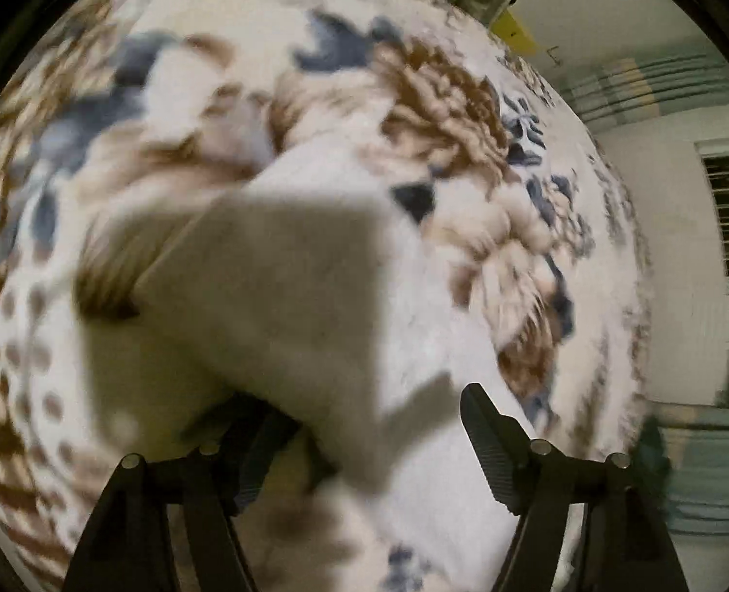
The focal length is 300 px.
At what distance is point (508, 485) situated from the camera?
6.1 centimetres

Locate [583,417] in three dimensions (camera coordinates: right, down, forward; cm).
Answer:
(26.5, 14.7, 26.4)

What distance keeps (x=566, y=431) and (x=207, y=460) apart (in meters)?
0.313

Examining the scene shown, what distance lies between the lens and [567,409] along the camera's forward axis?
0.736 ft

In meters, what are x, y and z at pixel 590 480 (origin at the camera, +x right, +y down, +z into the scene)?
(0.058, 0.048, 0.048)

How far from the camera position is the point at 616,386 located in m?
0.394

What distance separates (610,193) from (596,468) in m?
0.648

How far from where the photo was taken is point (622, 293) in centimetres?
40.2

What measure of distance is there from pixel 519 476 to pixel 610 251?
1.564 ft

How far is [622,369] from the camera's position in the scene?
1.397ft

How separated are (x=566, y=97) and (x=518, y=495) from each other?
1.982m

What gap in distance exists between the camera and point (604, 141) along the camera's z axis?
112.6 centimetres

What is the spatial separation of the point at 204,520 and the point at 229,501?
13mm

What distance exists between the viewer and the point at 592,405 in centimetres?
28.2

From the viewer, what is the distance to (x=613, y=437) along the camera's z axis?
1.332ft

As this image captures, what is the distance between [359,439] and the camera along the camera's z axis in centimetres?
9.4

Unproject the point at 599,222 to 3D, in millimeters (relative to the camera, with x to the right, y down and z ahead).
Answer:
(360, -118, 339)
